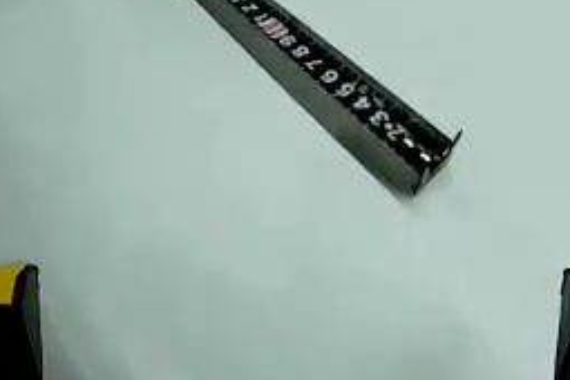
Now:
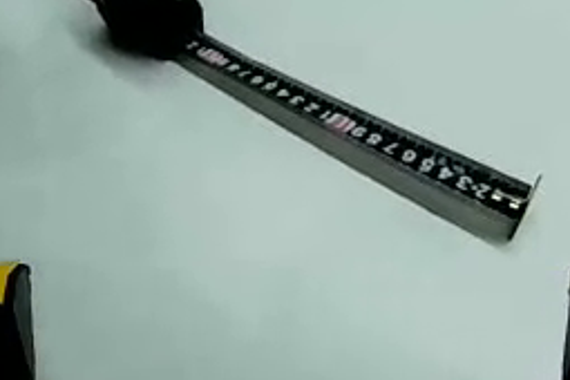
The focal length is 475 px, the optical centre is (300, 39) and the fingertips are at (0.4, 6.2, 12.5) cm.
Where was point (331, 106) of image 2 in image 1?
[270, 9]
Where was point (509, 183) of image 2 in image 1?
[429, 131]
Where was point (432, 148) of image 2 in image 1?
[357, 73]
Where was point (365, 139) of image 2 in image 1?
[291, 50]
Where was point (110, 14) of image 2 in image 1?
out of view
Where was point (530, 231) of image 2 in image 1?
[443, 190]
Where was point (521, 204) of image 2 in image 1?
[435, 158]
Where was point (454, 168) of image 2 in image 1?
[374, 100]
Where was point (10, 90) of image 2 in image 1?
out of view
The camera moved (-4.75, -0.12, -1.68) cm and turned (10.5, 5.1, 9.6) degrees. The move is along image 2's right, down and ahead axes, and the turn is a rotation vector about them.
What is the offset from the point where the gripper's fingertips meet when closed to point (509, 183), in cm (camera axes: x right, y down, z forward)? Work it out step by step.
Same point in image 1: (429, 131)
Lens distortion: too large to triangulate
Estimated depth ≈ 19.3 cm
Right of the camera ≈ 9.5 cm
Down from the camera ≈ 6.5 cm
Offset = (right, down, depth) − fingertips = (9.5, 6.5, 19.3) − (0.4, 6.2, 12.5) = (9.1, 0.3, 6.8) cm
Would the fingertips close on that exact spot? no
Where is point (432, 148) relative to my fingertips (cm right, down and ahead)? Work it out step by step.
Same point in image 1: (357, 73)
Lens distortion: small
Corrected for the turn = (357, 73) rotated by (-10.5, -5.1, -9.6) degrees = (328, 155)
Disparity in x = 328 − 432 = -104 px
Pixels from centre = 328 − 300 = 28 px
Depth = (focal length × move right − pixels from centre × move ahead) ÷ disparity = (475 × (-4.75) − 28 × (-1.68)) ÷ (-104) = (-2256.25 − (-47.04)) ÷ (-104) = -2209.21 ÷ (-104) = 21.2 cm
Right of the camera ≈ 6.2 cm
Down from the camera ≈ 5.1 cm
Offset = (right, down, depth) − fingertips = (6.2, 5.1, 21.2) − (0.4, 6.2, 12.5) = (5.8, -1.1, 8.7) cm
Would the fingertips close on that exact spot? no
